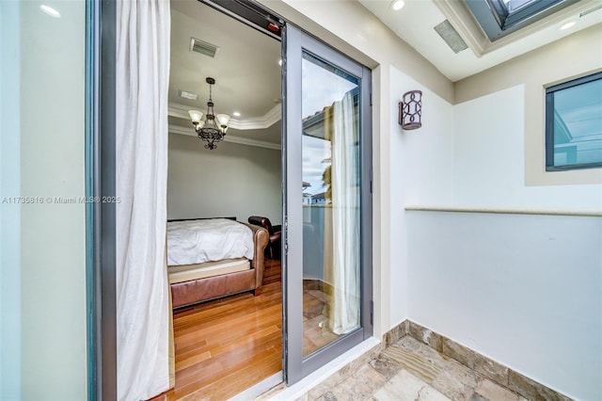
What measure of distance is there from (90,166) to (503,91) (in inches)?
131

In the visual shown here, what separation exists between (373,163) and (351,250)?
702 mm

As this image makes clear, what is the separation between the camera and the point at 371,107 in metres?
1.61

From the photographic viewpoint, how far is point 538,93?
1.95 meters

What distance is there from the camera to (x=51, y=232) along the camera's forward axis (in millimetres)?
669

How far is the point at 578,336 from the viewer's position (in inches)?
43.1

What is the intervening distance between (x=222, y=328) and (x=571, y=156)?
11.6 feet

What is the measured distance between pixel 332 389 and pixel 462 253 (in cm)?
128

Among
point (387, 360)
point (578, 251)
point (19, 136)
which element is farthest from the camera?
point (387, 360)

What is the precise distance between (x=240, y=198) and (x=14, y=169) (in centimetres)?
466

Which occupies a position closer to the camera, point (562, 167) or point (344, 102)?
point (344, 102)

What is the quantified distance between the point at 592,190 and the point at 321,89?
2.45 metres

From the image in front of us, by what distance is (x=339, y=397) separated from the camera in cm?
121

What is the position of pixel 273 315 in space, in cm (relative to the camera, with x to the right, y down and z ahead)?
(-28, 116, 206)

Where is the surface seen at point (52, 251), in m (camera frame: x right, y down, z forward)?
(-0.82, 0.17, 0.67)

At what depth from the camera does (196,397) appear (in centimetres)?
118

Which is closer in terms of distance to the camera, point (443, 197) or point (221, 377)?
point (221, 377)

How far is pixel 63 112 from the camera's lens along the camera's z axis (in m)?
0.69

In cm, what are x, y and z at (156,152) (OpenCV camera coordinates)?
(-75, -25, 106)

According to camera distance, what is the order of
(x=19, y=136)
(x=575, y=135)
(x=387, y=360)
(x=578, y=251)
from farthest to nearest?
(x=575, y=135) → (x=387, y=360) → (x=578, y=251) → (x=19, y=136)

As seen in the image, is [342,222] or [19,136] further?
[342,222]

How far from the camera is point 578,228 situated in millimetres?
1085

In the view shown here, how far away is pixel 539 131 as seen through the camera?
6.39 ft
